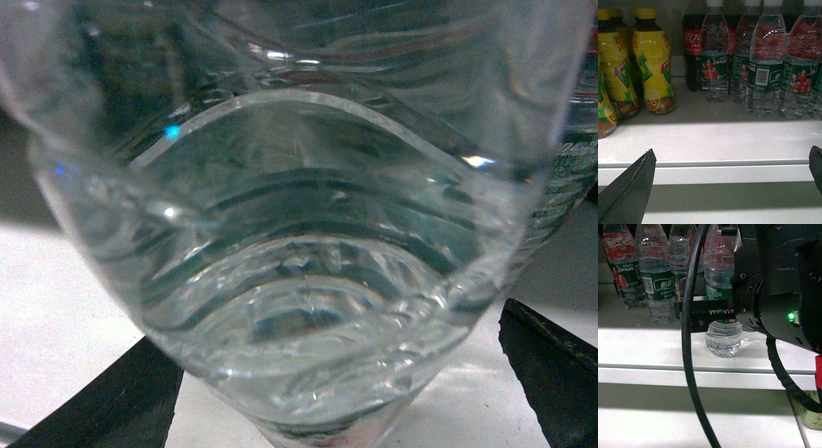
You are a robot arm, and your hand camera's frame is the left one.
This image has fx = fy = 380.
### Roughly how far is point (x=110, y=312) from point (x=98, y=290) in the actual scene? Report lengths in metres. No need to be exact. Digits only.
0.02

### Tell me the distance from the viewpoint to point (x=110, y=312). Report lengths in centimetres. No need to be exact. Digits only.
21

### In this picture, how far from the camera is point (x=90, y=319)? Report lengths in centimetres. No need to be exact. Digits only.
21

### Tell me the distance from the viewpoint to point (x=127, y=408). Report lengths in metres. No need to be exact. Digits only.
0.07

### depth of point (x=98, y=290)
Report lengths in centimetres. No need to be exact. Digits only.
22

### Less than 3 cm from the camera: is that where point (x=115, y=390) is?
no

